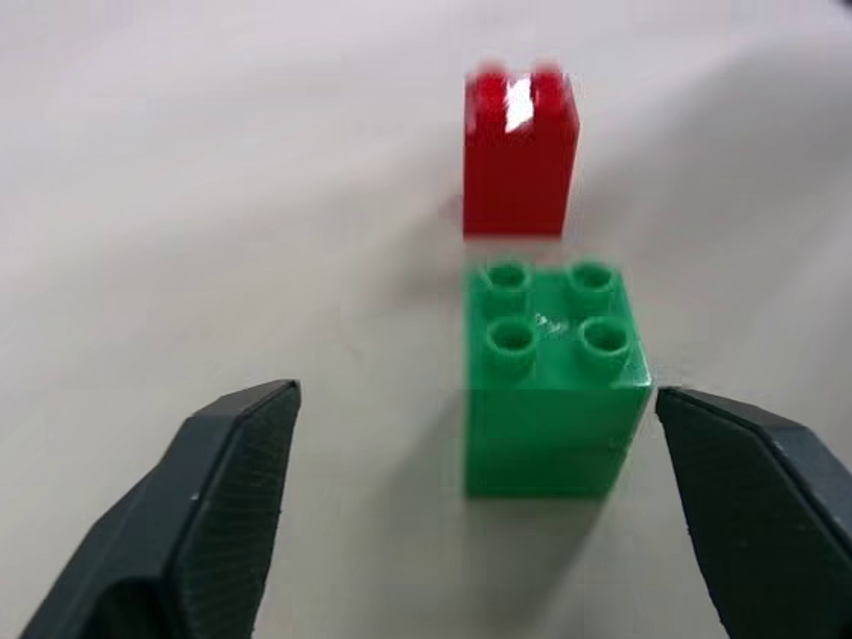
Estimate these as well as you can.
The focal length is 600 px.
Is the breadth of the red cube at pixel [518, 152] smaller than 2cm? Yes or no?
no

Work out how far the green cube at pixel [553, 373] is from the camera's viewpoint.
~11.2cm

Need to know how long the red cube at pixel [518, 152] is before moving on.
~5.3cm

